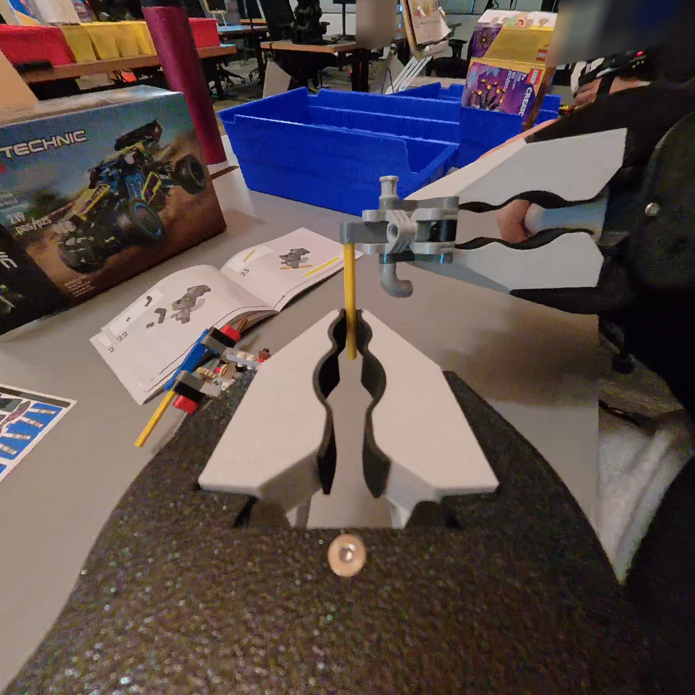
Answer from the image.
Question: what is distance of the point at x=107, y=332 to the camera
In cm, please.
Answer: 27.7 cm

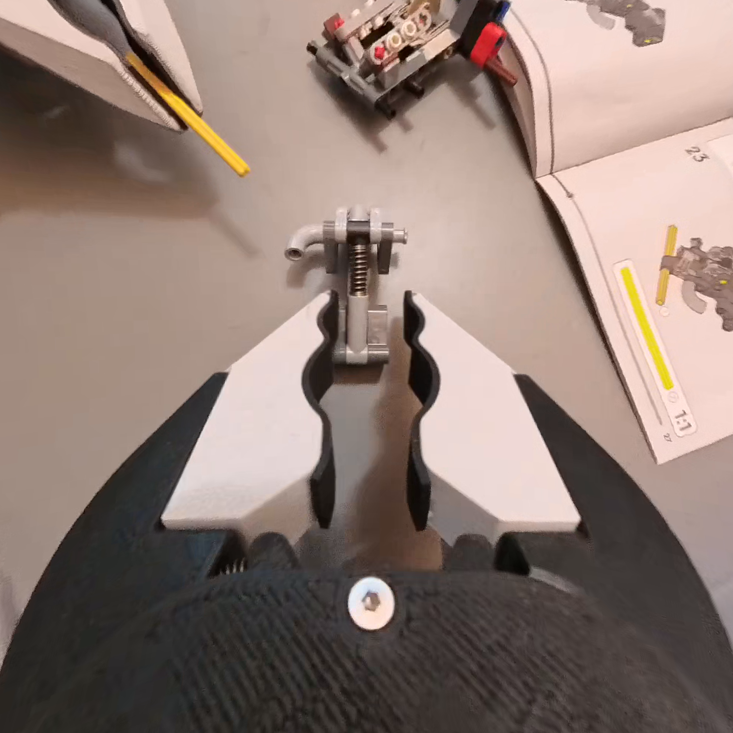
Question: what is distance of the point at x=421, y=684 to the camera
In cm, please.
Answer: 4.7 cm

